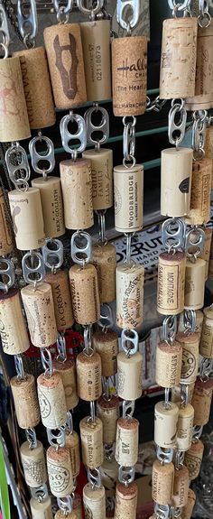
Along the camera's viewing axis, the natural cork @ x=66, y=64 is 39.5 cm out.
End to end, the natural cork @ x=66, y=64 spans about 4.4 cm.
